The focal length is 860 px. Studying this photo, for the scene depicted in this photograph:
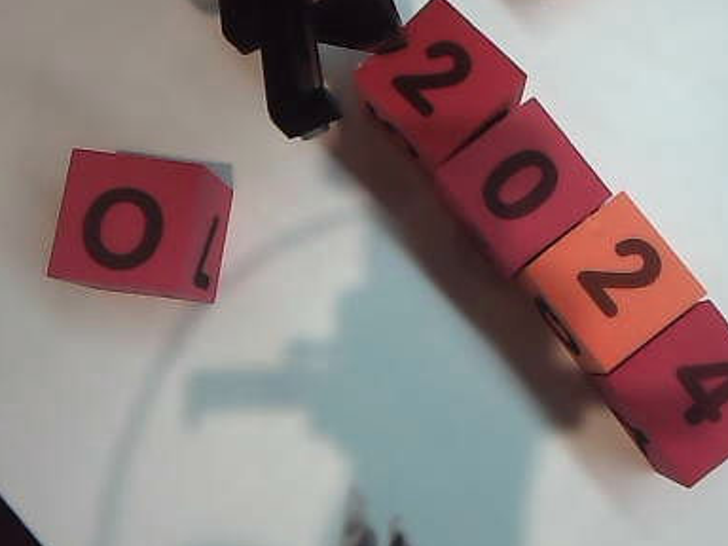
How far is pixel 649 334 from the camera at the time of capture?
0.319 metres

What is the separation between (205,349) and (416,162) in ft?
0.397

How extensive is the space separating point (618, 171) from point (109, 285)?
219 mm

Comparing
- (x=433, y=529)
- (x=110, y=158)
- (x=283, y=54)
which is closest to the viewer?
(x=283, y=54)

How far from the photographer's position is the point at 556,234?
0.326 m

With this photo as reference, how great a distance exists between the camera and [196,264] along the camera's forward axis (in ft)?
1.151

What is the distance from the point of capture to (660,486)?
361 millimetres

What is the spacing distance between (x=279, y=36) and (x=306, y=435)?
194 millimetres

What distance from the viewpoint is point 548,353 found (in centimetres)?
37.0

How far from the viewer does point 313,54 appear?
0.234 metres

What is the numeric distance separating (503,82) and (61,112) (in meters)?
0.200

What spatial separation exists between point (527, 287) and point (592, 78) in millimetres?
113

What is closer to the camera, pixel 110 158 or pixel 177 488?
pixel 110 158

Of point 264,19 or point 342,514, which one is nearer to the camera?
point 264,19

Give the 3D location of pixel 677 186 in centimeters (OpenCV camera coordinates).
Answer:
(14.1, -3.8, 37.4)

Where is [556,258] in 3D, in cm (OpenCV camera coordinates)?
(7.3, -0.5, 32.5)

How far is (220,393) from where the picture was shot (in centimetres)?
38.0

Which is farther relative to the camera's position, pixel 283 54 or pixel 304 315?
pixel 304 315

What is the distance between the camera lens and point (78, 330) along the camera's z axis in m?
0.388

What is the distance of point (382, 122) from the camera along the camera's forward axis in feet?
1.170

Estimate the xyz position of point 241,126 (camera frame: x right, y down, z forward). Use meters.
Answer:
(-0.055, -0.066, 0.392)

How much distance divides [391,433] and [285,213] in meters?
0.106

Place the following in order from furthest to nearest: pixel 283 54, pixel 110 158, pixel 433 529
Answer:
pixel 433 529, pixel 110 158, pixel 283 54
